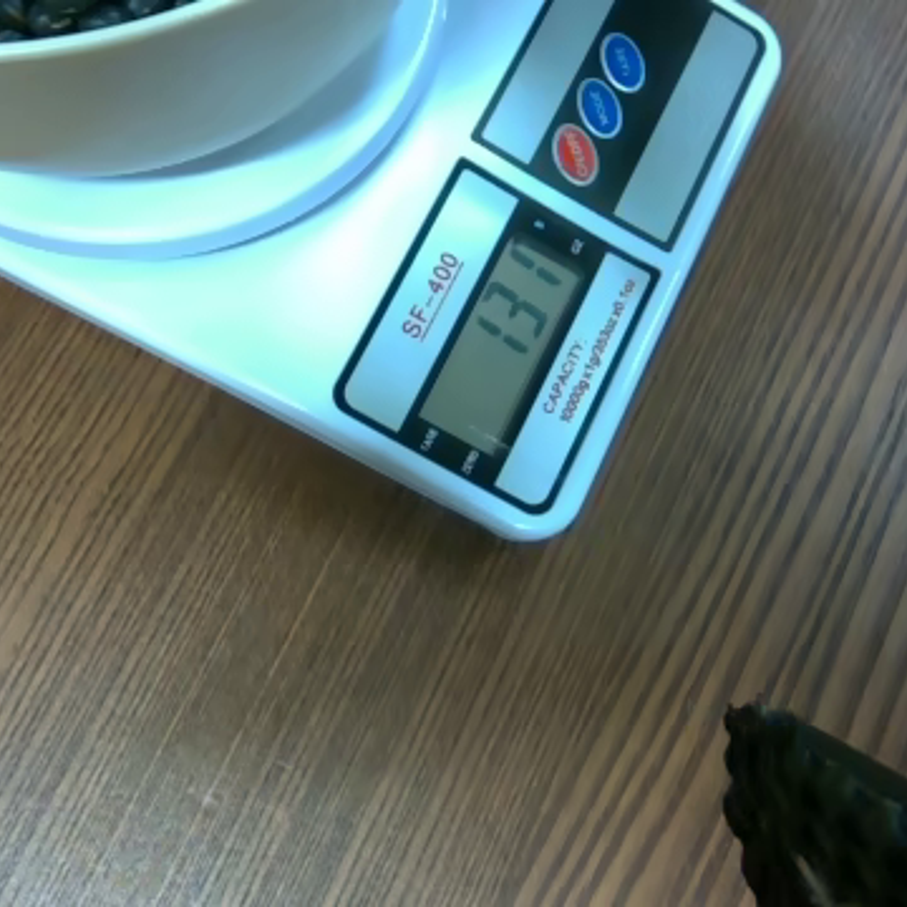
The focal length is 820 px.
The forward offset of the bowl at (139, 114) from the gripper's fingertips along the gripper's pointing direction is 2.5 inches.
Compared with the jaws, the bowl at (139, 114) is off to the left.
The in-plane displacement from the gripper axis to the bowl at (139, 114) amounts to 1.3 inches left and 2.5 inches up.
